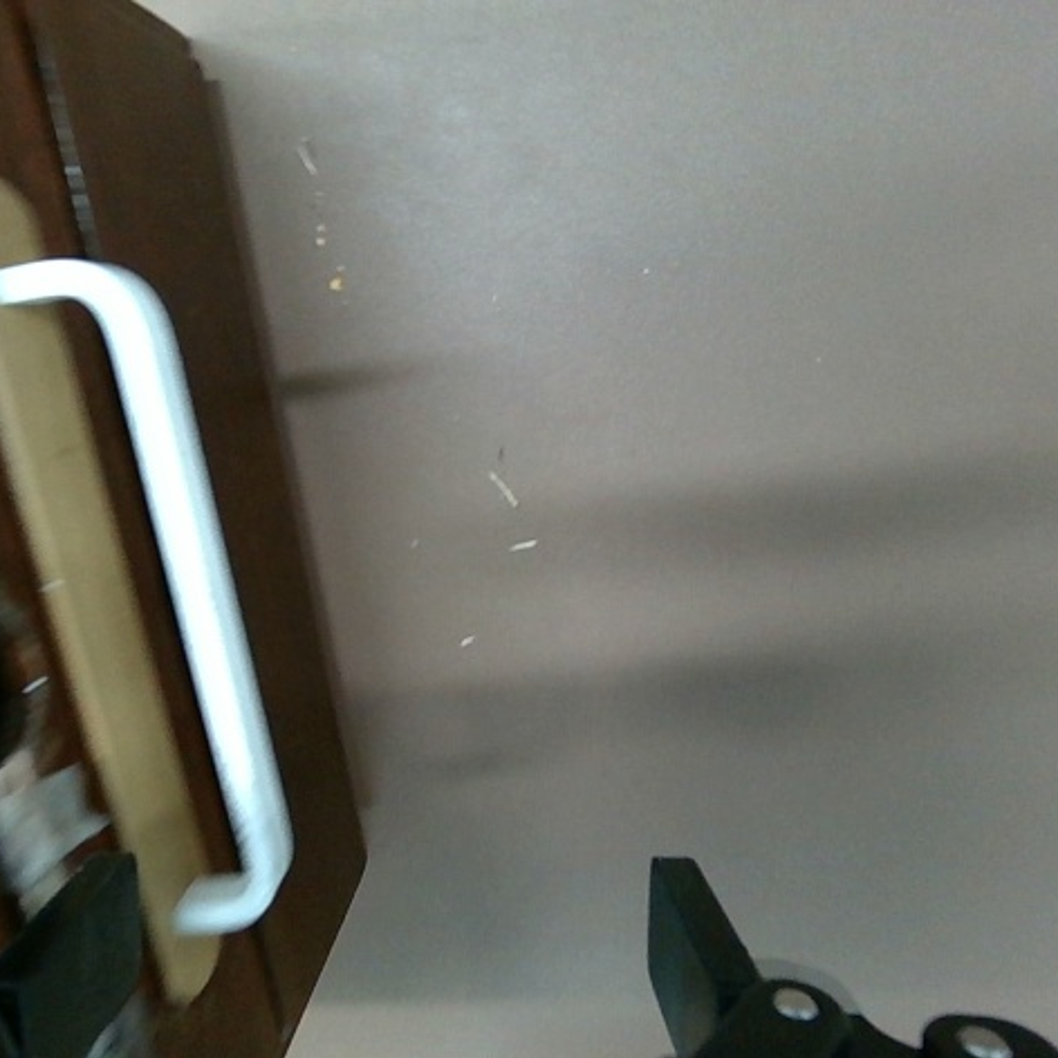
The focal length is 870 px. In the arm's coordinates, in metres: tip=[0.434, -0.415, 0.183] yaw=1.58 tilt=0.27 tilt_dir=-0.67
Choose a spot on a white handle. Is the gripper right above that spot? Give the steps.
White handle: at (223, 902)
Where the gripper would land: (507, 558)
Error right in the picture ≈ -0.055 m
Error up in the picture ≈ -0.040 m
Picture right, in the arm's axes = (cos(yaw), sin(yaw)) = (cos(1.58), sin(1.58)) = (-0.009, 1.000)
Picture up, in the arm's axes = (-sin(yaw), cos(yaw)) = (-1.000, -0.009)
Move = error right · picture right + error up · picture up = -0.055 · (-0.009, 1.000) + (-0.040) · (-1.000, -0.009) = (0.040, -0.055) m
New position = tip + move = (0.434, -0.415) + (0.040, -0.055) = (0.474, -0.470) m
Length of the move = √(0.040² + (-0.055)²) = 0.068 m
Lined up (within 0.02 m)? 0.068 ≥ 0.02, so no
